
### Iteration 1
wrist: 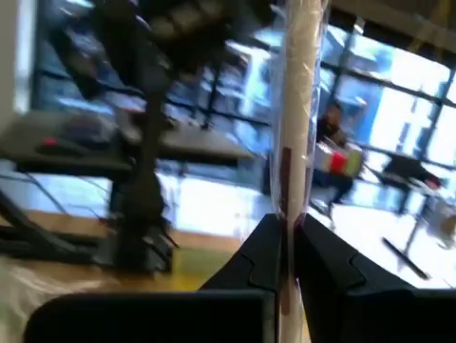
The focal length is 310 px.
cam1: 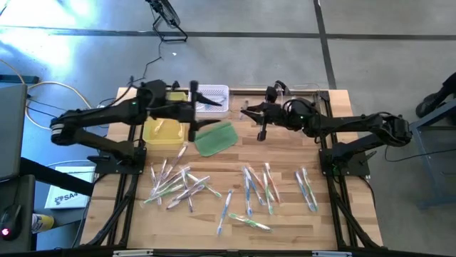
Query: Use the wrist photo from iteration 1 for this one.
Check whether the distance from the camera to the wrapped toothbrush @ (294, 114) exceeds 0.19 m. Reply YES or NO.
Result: NO.
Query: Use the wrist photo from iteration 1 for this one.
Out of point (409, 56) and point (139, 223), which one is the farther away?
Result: Point (409, 56).

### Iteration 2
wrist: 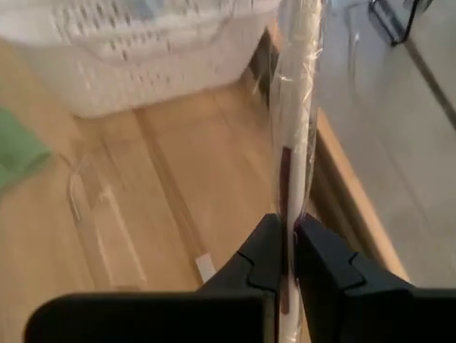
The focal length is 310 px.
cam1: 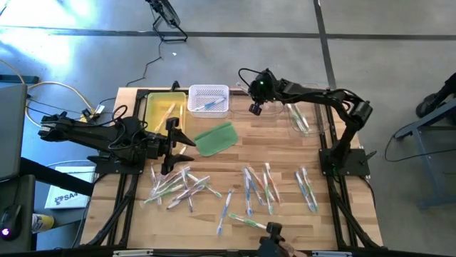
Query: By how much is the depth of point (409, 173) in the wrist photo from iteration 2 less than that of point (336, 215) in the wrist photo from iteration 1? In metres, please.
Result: 2.43 m.
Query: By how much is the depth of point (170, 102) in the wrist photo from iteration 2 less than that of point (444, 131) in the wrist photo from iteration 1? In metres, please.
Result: 3.56 m.
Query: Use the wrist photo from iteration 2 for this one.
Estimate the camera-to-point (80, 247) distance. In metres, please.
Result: 0.19 m.
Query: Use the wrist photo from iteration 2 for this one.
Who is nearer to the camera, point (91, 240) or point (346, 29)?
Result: Point (91, 240).
